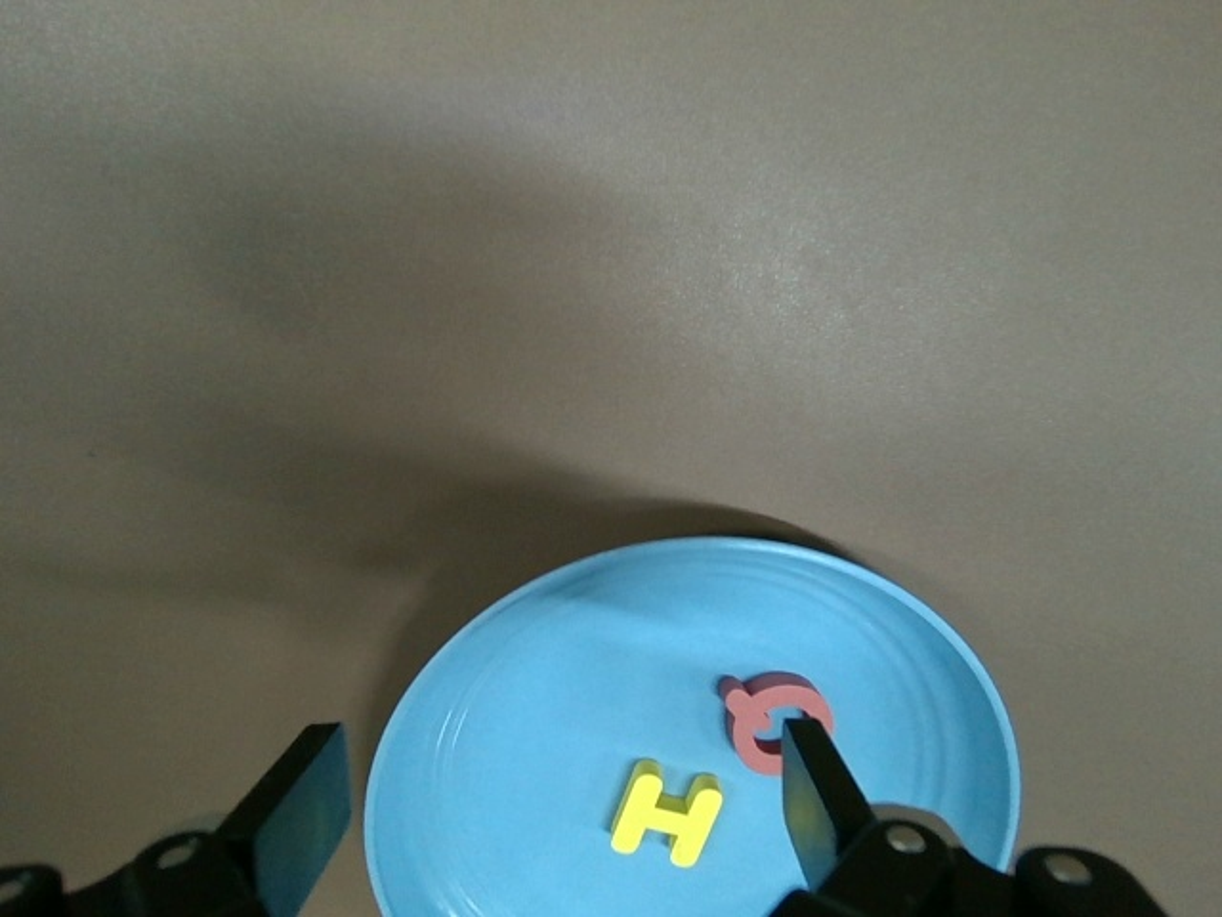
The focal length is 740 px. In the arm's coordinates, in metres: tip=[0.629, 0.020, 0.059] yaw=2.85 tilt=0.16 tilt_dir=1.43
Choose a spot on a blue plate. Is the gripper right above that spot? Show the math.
Blue plate: pixel (587, 677)
Spot straight below the gripper: (571, 614)
Gap right in the image ≈ 0.005 m
Gap up in the image ≈ -0.024 m
Image right, in the arm's axes = (cos(yaw), sin(yaw)) = (cos(2.85), sin(2.85)) = (-0.958, 0.287)
Image up, in the arm's axes = (-sin(yaw), cos(yaw)) = (-0.287, -0.958)
Move = gap right * image right + gap up * image up = 0.005 * (-0.958, 0.287) + (-0.024) * (-0.287, -0.958) = (0.002, 0.024) m
Target = tip + move = (0.629, 0.020) + (0.002, 0.024) = (0.631, 0.044) m
Length of the move = sqrt(0.002^2 + 0.024^2) = 0.024 m
Lined up (within 0.02 m)? 0.024 >= 0.02, so no
